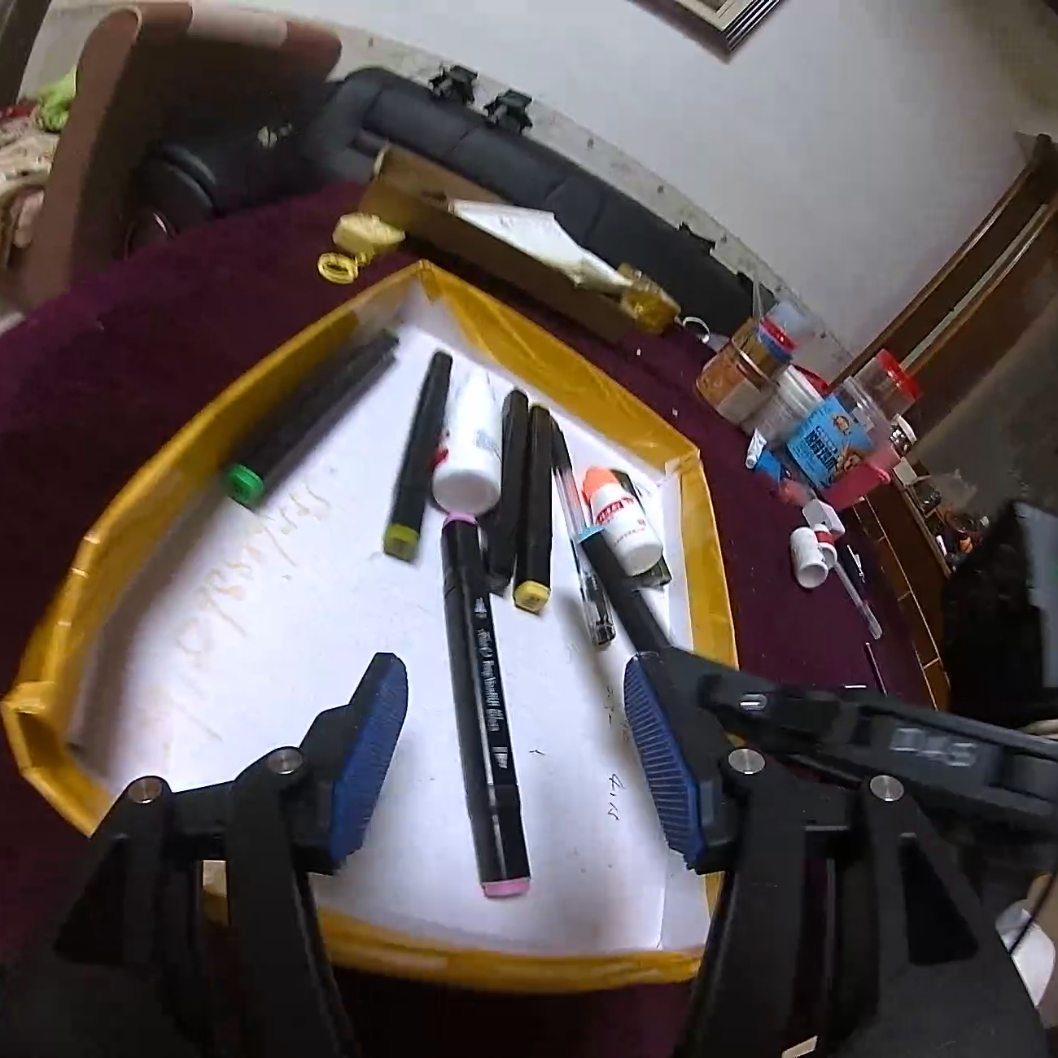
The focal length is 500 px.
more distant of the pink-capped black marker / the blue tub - The blue tub.
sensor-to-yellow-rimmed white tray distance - 28cm.
